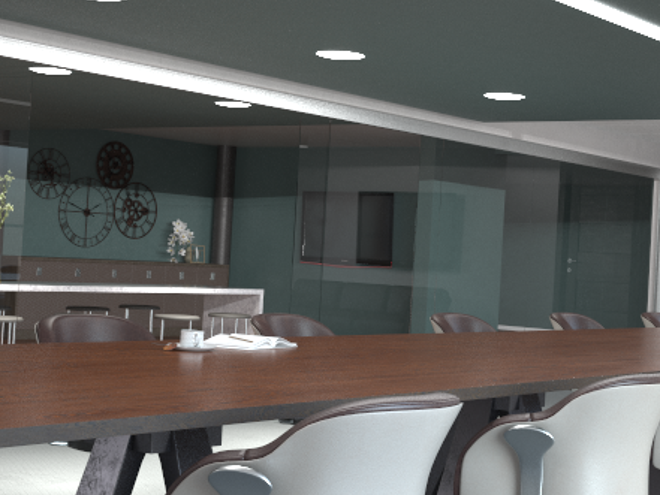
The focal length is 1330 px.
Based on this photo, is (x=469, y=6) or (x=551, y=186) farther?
(x=551, y=186)

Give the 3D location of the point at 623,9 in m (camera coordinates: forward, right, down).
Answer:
(5.13, 1.15, -0.94)

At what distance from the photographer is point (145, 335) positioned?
14.8 feet

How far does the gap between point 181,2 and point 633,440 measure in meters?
3.24

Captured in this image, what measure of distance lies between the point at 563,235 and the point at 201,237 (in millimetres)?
6086

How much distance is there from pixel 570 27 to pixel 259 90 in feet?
9.09

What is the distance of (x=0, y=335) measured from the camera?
6666mm

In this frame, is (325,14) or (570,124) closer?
(325,14)

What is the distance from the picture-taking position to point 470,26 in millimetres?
5739

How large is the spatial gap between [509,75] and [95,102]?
3927 millimetres

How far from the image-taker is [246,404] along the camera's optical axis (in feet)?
8.56

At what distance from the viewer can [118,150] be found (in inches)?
585

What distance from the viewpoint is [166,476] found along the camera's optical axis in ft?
10.5

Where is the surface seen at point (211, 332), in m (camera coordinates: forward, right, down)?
(10.29, -0.89, 0.65)

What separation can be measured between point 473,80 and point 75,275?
24.5 feet

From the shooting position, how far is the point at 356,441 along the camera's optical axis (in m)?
2.30

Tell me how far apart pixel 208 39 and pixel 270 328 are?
2085 millimetres

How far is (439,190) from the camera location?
31.1 feet

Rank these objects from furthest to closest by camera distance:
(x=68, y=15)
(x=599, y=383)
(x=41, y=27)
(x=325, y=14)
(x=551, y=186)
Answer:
1. (x=551, y=186)
2. (x=41, y=27)
3. (x=68, y=15)
4. (x=325, y=14)
5. (x=599, y=383)

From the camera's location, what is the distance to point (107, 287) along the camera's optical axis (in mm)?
9372

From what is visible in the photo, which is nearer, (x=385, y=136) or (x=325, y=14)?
(x=325, y=14)

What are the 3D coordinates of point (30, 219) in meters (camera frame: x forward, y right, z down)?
(14.01, -3.06, -0.29)

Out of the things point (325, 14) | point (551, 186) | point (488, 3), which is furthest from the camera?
point (551, 186)
